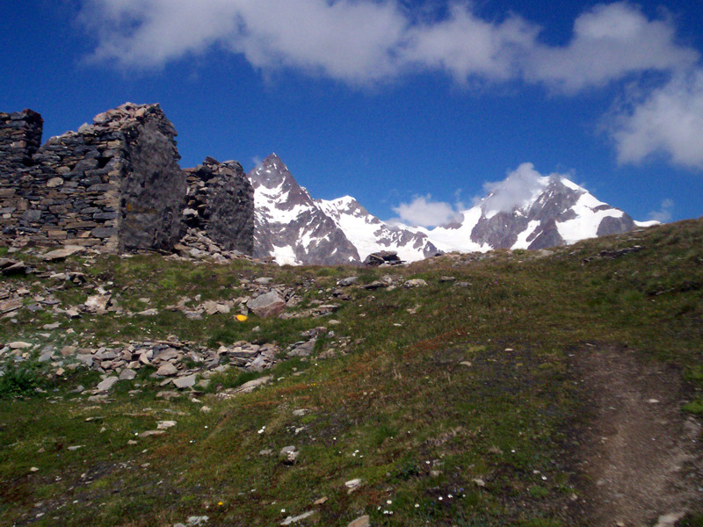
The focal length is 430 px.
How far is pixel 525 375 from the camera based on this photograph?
1155 cm

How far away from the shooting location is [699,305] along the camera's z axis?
14.7 meters

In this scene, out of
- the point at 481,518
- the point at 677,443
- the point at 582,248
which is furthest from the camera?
the point at 582,248

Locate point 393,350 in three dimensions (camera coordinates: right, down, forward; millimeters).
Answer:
(1550, 3246, 15938)

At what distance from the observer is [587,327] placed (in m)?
15.2

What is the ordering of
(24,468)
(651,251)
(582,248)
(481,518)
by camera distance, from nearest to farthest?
(481,518) → (24,468) → (651,251) → (582,248)

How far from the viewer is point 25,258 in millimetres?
21422

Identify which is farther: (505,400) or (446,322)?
(446,322)

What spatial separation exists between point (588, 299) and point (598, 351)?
20.8ft

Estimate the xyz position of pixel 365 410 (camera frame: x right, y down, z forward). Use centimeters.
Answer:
(37, 378, 1102)

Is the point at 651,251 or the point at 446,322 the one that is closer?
the point at 446,322

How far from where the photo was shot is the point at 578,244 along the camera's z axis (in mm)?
29594

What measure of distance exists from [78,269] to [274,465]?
17581 millimetres

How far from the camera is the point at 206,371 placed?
624 inches

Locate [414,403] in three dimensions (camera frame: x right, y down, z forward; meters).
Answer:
(1.57, 3.51, 10.76)

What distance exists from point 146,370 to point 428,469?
11.6 metres

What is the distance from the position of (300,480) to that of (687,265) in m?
19.2

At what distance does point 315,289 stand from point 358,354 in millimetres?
7788

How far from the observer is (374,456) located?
8.63 metres

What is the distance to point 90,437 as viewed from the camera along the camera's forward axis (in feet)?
35.0

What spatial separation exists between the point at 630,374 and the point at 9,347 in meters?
19.1

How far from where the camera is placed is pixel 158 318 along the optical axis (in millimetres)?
19062

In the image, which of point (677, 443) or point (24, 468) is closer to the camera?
point (677, 443)
